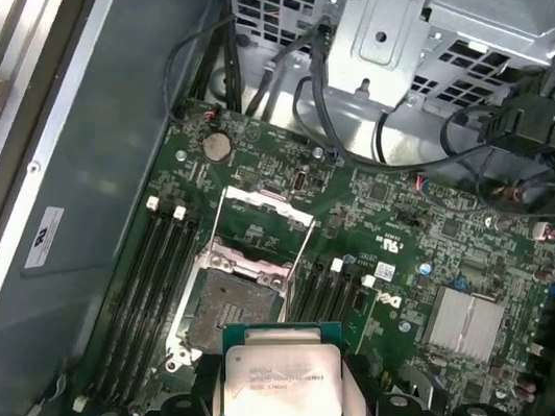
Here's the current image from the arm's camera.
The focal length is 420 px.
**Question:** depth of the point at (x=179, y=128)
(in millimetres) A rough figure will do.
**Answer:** 306 millimeters.

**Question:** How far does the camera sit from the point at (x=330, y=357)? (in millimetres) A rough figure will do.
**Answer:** 156 millimeters.

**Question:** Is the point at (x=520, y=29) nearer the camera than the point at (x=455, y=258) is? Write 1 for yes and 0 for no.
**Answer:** 1

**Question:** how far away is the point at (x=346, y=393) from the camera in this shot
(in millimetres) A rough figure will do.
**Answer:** 146 millimeters.

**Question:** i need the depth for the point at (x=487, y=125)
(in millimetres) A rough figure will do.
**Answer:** 262 millimeters.

